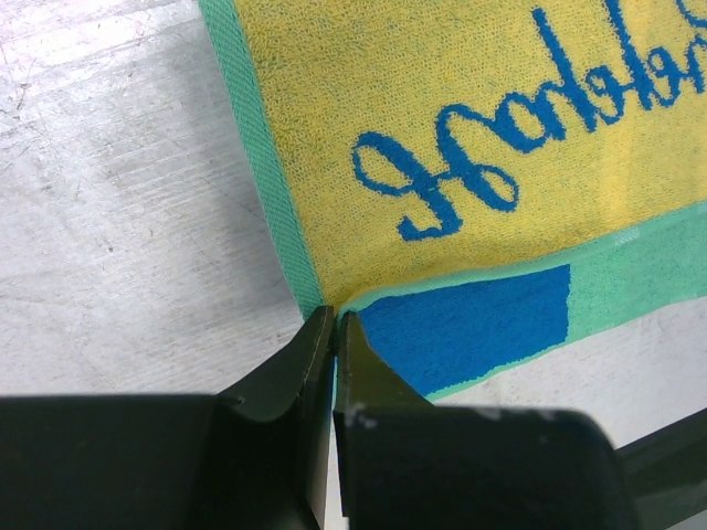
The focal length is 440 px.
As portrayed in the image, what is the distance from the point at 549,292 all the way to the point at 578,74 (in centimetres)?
9.4

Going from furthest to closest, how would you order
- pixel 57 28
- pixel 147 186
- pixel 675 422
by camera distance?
pixel 675 422 → pixel 147 186 → pixel 57 28

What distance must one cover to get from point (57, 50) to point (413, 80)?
107 mm

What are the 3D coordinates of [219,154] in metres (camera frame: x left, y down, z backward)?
(0.044, -0.039, -0.145)

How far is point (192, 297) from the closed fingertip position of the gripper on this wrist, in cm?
5.7

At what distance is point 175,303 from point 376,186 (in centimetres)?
8.7

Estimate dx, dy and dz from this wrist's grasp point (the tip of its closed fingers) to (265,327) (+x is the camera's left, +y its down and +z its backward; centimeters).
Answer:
(3.0, 0.6, -2.9)

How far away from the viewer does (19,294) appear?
147 mm

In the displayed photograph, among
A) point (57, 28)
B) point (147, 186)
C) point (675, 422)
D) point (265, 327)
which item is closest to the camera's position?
point (57, 28)

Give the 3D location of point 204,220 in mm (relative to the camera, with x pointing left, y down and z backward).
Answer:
(52, -18, -153)

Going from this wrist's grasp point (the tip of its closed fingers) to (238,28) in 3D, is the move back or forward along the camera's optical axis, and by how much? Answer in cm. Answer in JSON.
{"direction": "back", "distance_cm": 2.3}

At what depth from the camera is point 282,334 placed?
0.181m

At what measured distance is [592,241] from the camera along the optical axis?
0.642 ft

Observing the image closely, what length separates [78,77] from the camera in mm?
126

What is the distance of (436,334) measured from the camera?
0.639 feet

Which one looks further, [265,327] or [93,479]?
[265,327]

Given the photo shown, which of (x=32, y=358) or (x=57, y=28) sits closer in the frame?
(x=57, y=28)

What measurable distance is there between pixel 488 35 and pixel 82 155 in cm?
13.9

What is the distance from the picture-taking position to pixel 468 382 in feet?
0.709

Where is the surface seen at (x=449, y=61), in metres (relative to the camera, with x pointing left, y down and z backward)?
(-0.033, -0.071, -0.147)

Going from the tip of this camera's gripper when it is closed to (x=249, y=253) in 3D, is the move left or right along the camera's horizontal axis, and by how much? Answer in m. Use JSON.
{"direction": "left", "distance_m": 0.033}

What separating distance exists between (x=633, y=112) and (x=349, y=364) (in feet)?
0.533

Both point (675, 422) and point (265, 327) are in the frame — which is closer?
point (265, 327)

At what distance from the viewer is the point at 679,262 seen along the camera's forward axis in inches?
8.61

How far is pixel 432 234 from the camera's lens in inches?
6.67

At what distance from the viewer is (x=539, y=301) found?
0.672 ft

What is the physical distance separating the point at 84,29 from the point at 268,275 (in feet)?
0.313
